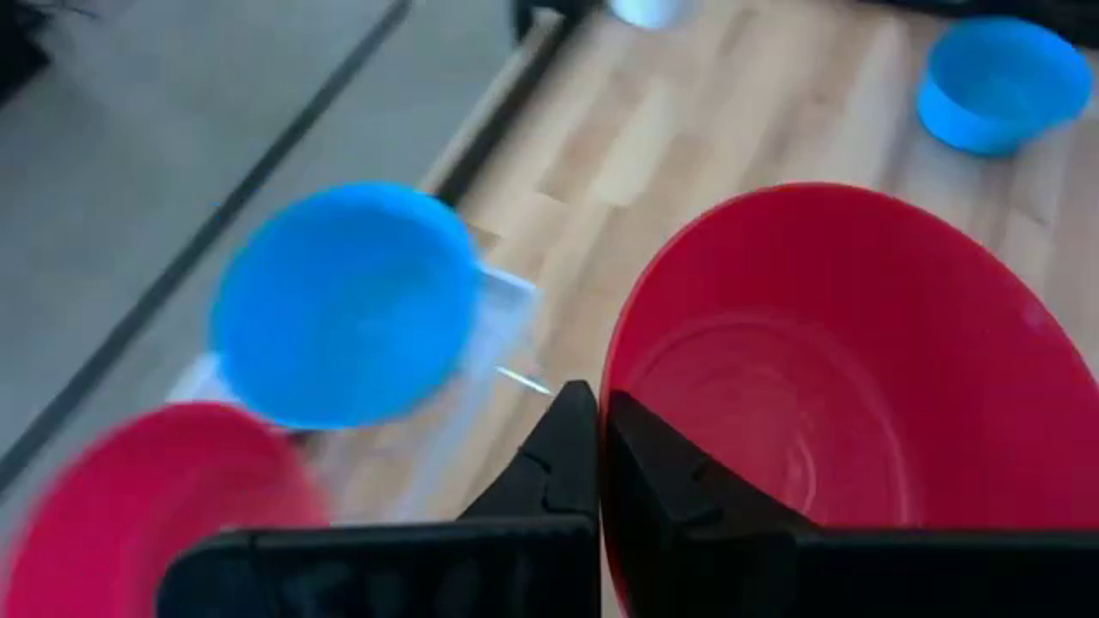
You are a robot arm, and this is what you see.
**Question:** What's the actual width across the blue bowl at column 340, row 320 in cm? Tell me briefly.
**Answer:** 11.5 centimetres

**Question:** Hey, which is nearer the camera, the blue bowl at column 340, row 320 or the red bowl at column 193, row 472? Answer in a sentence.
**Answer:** The red bowl sits closer.

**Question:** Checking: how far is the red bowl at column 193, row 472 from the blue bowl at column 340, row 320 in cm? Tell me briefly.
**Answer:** Approximately 9.4 centimetres.

